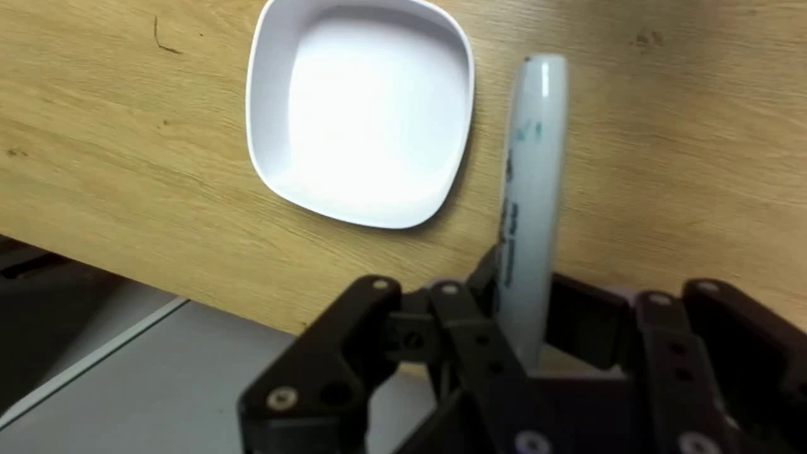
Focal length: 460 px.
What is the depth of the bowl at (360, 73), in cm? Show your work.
Actual size: about 18.3 cm
Opposite edges: (246, 114), (470, 114)
Size in the image = 470 - 246 = 224 px
Depth = focal length * actual size / size in the image = 460 * 18.3 / 224 = 37.6 cm
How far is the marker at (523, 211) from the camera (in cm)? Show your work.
Actual size: about 1.6 cm
Opposite edges: (501, 210), (557, 215)
Size in the image = sqrt((557 - 501)^2 + (215 - 210)^2) = 56 px
Depth = focal length * actual size / size in the image = 460 * 1.6 / 56 = 13.1 cm
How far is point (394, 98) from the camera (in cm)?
39.7
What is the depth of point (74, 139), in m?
0.495
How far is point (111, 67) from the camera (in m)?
0.457
